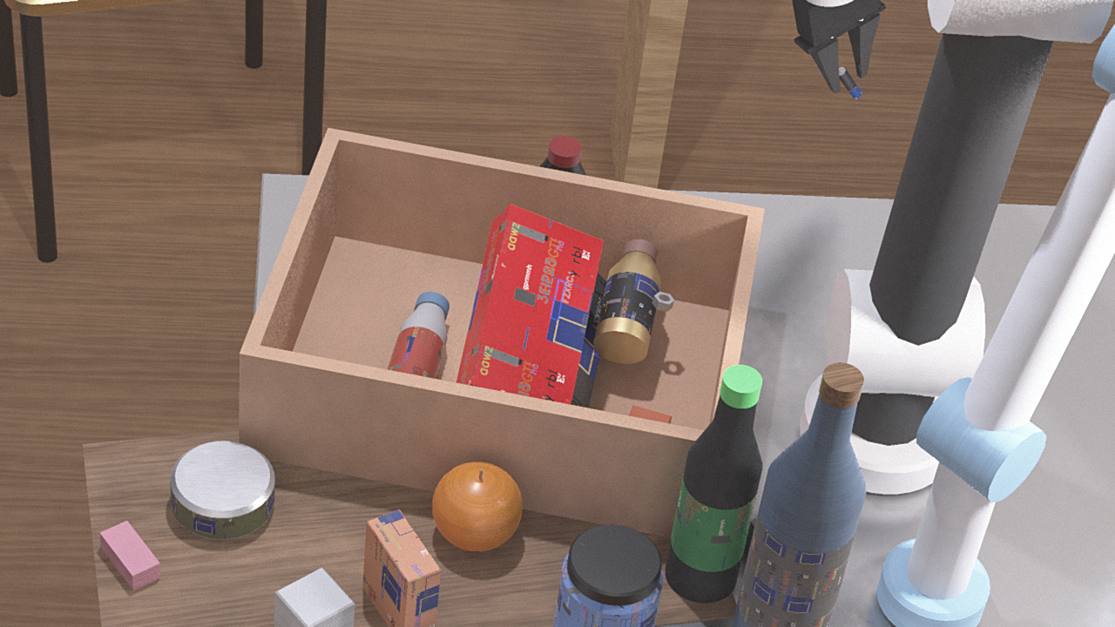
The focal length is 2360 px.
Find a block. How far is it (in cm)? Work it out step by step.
Location: (130, 555)
Endpoints: (109, 528), (150, 582)
Size in the image = √((150 − 109)² + (582 − 528)²) = 68 px
Physical size ≈ 5.7 cm
Distance from the camera = focal length × physical size / size in the image = 2360 × 5.7 / 68 = 197.8 cm
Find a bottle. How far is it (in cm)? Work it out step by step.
Location: (629, 305)
Endpoints: (604, 295), (654, 306)
Size in the image = √((654 − 604)² + (306 − 295)²) = 51 px
Physical size ≈ 4.5 cm
Distance from the camera = focal length × physical size / size in the image = 2360 × 4.5 / 51 = 208.2 cm
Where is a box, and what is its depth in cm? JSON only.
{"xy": [400, 573], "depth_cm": 182.0}
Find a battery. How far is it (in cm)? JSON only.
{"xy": [849, 84], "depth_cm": 229.1}
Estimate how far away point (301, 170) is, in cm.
338.7
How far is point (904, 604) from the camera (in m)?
1.911
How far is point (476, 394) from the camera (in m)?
1.910
